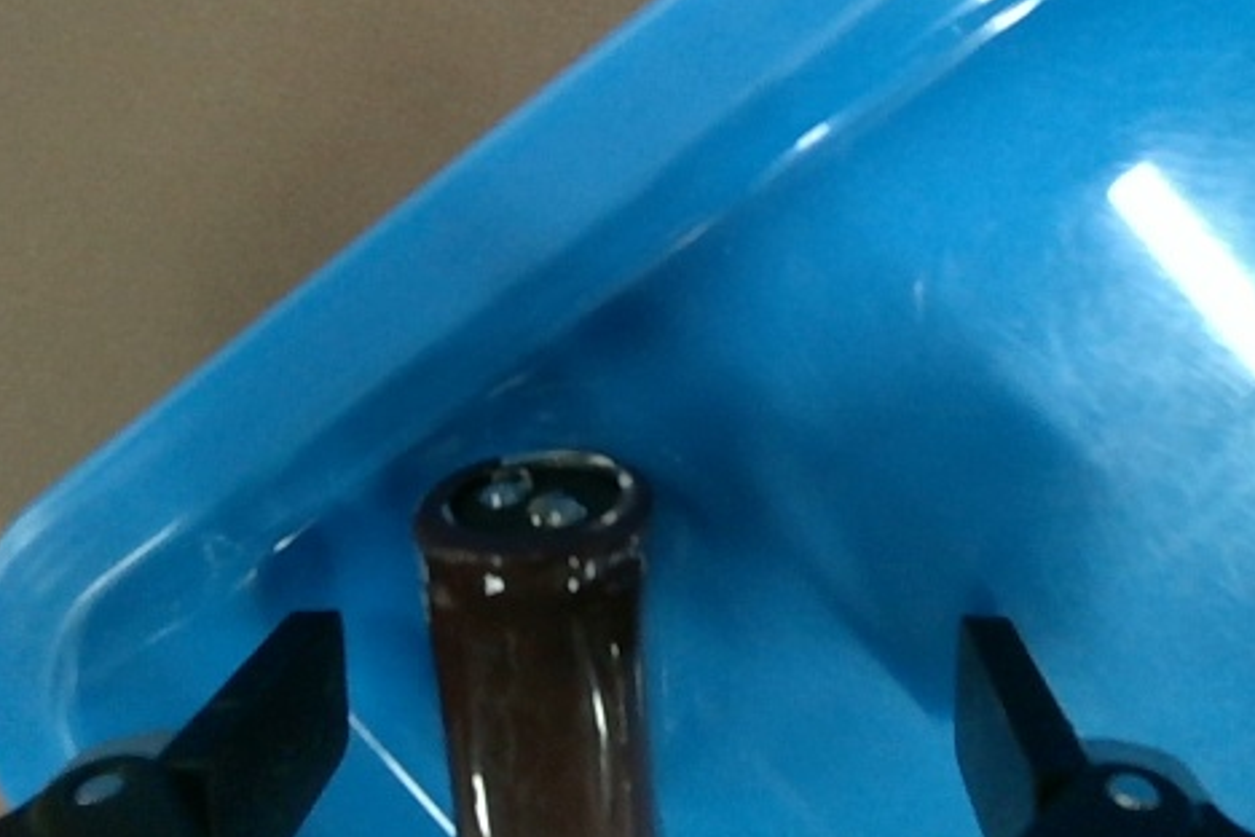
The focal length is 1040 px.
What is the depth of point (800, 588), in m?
0.145
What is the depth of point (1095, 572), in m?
0.141
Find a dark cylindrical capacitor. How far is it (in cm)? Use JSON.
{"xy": [532, 537], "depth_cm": 12.2}
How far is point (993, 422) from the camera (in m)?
0.136
